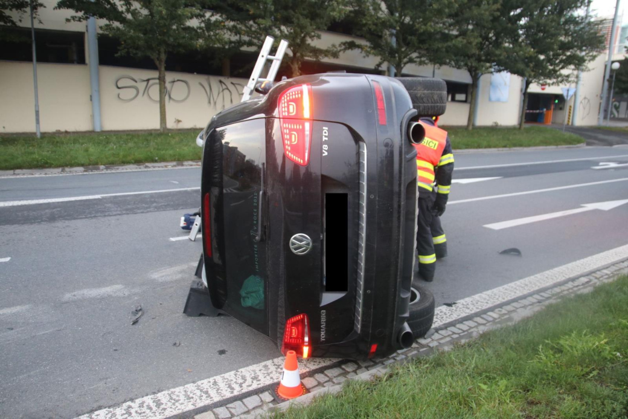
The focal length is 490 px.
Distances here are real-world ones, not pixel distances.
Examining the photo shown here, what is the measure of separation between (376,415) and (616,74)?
147 feet

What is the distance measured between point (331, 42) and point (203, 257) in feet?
75.1

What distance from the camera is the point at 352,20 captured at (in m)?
24.3

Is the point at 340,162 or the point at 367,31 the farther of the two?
the point at 367,31

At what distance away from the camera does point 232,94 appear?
23.6 metres

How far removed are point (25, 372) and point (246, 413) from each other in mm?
1567

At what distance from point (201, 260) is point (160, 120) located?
15.9 meters

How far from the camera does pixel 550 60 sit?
84.6ft

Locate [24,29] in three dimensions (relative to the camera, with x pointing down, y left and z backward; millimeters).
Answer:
(-6329, 10219, -17453)

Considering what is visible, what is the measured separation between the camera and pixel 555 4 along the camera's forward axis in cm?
2505

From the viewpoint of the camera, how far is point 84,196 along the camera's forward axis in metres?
8.54

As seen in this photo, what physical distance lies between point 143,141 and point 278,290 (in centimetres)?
1345

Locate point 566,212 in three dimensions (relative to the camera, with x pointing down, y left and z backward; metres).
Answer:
(0.05, -4.42, -8.66)

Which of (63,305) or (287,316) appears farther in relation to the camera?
(63,305)

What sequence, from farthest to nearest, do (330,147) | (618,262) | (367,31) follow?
(367,31)
(618,262)
(330,147)

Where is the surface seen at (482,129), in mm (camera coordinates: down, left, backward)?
(-4437, -9396, -27531)

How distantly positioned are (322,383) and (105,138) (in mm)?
14610

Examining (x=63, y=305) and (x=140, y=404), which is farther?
(x=63, y=305)

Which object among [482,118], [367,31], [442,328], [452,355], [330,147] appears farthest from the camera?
[482,118]

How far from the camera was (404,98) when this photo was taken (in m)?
3.00

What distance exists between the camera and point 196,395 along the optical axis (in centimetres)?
311

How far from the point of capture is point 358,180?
2.87 m

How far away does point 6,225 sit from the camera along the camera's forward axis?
661 centimetres
